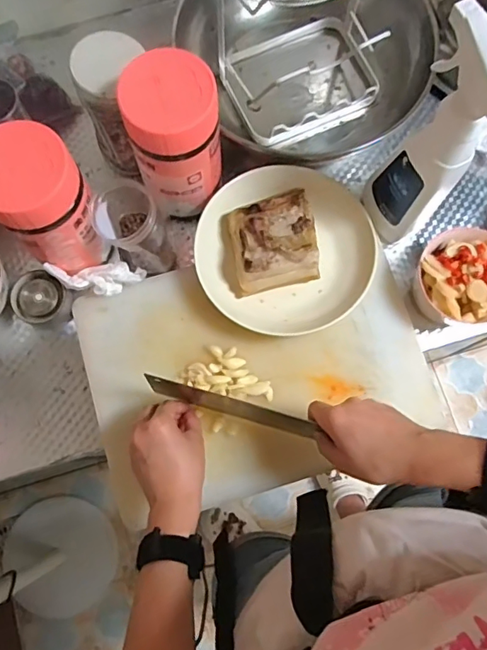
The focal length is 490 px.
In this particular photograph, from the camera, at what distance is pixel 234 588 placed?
507 mm

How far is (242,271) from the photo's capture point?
54.9 centimetres

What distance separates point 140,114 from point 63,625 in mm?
1274

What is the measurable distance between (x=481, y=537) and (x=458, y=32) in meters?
0.38

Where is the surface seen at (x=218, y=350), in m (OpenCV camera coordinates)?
(-0.028, 0.030, 0.562)

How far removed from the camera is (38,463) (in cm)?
55.5

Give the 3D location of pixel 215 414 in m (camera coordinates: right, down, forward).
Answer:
(-0.031, 0.100, 0.545)

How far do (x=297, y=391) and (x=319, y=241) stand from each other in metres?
0.18

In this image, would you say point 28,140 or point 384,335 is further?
point 384,335

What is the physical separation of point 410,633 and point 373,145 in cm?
58.1

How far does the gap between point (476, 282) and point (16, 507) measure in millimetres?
1174

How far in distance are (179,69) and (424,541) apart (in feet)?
1.50

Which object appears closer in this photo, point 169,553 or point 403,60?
point 169,553

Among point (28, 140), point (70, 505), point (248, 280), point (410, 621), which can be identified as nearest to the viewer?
point (410, 621)

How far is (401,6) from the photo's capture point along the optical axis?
636 millimetres

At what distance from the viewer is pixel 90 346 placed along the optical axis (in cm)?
57.4

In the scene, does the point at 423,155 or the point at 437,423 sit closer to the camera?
the point at 423,155

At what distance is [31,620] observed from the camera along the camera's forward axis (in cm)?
117.9

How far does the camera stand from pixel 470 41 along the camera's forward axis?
1.270ft

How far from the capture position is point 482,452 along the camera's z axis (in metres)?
0.38

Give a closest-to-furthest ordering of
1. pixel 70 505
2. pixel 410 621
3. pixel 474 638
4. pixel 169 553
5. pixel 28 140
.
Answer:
pixel 474 638 < pixel 410 621 < pixel 169 553 < pixel 28 140 < pixel 70 505

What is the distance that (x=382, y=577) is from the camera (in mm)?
325

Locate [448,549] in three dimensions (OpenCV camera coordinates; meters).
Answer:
(0.138, 0.151, 0.330)
